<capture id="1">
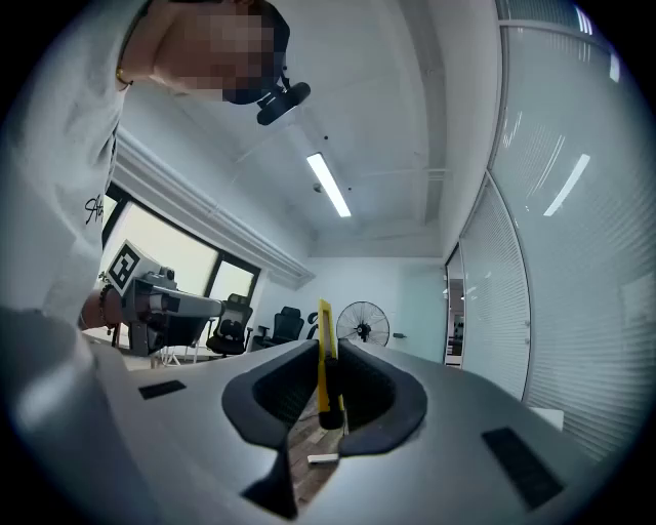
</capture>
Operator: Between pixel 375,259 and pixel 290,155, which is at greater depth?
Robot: pixel 375,259
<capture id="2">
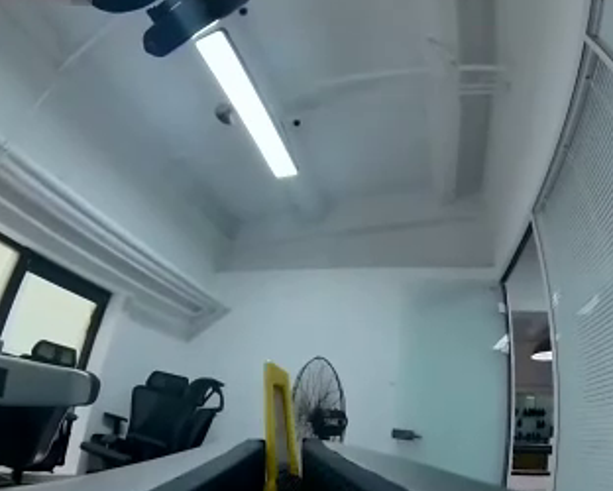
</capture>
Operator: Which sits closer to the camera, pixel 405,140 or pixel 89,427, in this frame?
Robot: pixel 89,427
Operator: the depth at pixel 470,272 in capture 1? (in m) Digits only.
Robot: 1.38
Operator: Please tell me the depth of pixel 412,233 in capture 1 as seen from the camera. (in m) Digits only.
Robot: 3.14
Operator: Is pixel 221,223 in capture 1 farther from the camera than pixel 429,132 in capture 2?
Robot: no
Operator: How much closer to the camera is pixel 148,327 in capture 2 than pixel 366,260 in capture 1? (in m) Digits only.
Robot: 0.55
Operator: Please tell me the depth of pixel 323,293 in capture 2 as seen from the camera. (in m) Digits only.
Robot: 2.96
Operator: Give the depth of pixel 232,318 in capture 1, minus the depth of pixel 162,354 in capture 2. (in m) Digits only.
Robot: -0.70
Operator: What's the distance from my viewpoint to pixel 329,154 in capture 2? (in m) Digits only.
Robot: 3.05
